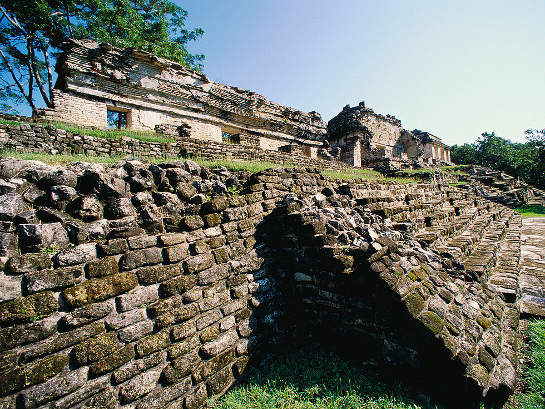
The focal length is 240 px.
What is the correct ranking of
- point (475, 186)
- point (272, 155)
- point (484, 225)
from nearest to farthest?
point (484, 225), point (272, 155), point (475, 186)

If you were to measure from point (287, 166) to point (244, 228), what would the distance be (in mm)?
5945

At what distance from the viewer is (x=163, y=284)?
8.09ft

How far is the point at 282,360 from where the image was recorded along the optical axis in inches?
111

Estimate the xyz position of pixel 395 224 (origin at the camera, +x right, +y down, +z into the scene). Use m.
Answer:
(2.33, 0.38, 4.40)

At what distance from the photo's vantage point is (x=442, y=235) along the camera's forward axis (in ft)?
15.4

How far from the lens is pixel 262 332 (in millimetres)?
2880

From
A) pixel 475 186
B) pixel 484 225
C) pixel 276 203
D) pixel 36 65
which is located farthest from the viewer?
pixel 36 65

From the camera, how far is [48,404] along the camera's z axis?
1.81 meters

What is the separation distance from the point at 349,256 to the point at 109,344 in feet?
7.98

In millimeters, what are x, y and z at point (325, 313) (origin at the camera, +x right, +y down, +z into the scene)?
(669, 1352, 2948)

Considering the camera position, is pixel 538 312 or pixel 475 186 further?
pixel 475 186

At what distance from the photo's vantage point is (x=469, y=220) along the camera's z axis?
6970 millimetres

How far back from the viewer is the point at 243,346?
2701 mm

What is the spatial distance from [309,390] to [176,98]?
12.7 metres

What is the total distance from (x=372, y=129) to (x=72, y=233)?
2431cm

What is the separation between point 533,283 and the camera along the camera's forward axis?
3.78 meters

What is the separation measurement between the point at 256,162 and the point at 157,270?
6.12m

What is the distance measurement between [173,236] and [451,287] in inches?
130

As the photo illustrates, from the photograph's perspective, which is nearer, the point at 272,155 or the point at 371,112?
the point at 272,155

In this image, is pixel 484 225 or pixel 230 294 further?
pixel 484 225

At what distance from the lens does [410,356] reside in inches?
89.9

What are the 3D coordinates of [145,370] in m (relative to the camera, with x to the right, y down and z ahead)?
(-1.10, 1.46, 2.18)
